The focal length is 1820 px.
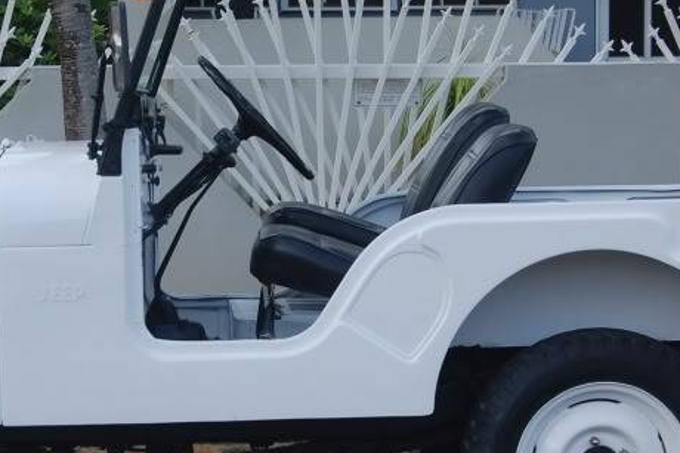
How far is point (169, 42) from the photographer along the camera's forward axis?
549cm

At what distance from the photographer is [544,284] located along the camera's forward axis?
557 centimetres

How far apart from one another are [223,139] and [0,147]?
730mm

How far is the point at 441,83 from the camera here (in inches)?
348

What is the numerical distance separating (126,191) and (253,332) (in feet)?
2.81

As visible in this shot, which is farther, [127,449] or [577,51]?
[577,51]

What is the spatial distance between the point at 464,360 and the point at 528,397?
0.38m

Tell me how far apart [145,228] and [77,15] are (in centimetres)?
230

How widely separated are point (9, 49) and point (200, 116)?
3.02 metres

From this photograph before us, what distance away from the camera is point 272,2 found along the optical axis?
853 cm

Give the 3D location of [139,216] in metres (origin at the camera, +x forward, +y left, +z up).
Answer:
(5.39, 0.60, 0.03)

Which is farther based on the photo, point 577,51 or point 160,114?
point 577,51

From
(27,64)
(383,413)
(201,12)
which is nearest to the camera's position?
(383,413)

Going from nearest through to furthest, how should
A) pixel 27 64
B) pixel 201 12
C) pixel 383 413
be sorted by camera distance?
pixel 383 413 < pixel 27 64 < pixel 201 12

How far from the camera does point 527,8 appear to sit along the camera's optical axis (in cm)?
1320

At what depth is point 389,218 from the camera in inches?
263

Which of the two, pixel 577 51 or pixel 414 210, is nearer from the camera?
pixel 414 210

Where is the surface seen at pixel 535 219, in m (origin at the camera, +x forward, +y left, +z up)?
(5.32, -0.57, 0.02)

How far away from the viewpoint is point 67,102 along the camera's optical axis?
305 inches

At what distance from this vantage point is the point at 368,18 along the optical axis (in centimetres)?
1117

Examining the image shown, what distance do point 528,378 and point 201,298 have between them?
139 centimetres

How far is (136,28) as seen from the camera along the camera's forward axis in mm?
10534

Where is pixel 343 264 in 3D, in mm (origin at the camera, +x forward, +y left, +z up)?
(5700, -11, -118)
